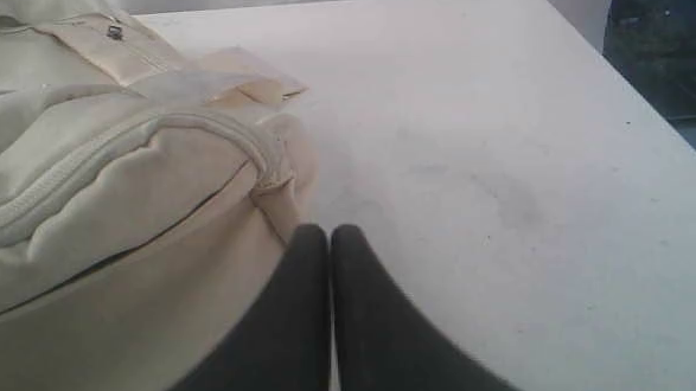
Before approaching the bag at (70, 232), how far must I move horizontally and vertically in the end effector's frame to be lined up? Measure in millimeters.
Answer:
It's 85 millimeters to the left and 33 millimeters down.
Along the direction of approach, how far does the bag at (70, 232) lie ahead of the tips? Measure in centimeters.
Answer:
7.5 centimeters.
